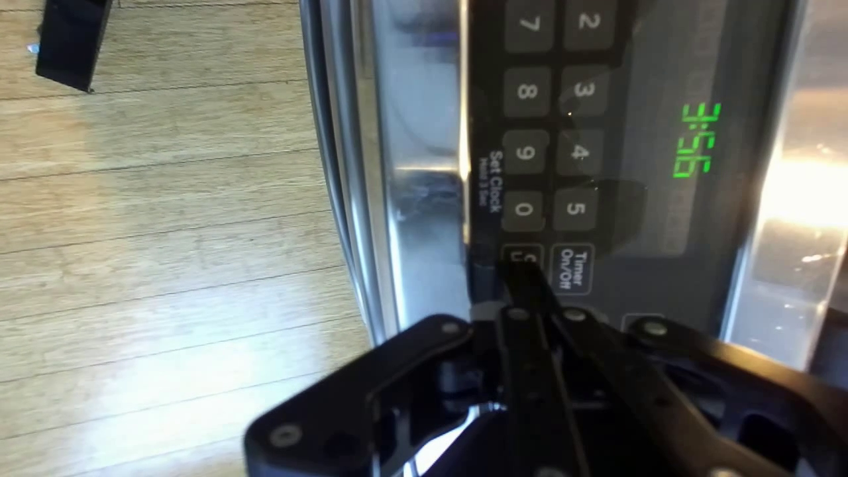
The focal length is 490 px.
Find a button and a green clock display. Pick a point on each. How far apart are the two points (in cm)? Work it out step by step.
Button: pixel (525, 80), depth ≈ 14.7 cm
Green clock display: pixel (696, 143), depth ≈ 15.4 cm
Difference across the image ≈ 5.8 cm
Depth difference = 15.4 - 14.7 = 0.7 cm
Straight-line distance = √(difference across the image² + depth difference²) = √(5.8² + 0.7²) = 5.8 cm
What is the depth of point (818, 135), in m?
0.15
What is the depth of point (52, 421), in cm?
105.7
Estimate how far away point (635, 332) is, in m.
0.12
